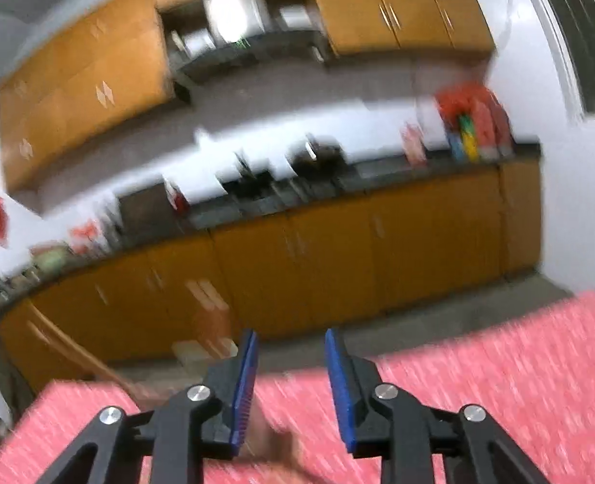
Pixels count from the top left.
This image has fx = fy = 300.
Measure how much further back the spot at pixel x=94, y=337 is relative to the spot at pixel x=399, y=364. It's 1.12 m farther away.
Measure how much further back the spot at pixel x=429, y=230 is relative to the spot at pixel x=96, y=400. It's 0.98 m farther away.
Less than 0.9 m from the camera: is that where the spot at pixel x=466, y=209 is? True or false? false
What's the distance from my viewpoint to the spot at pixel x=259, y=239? About 1.38 m.
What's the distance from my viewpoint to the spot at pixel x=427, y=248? Around 1.42 m.
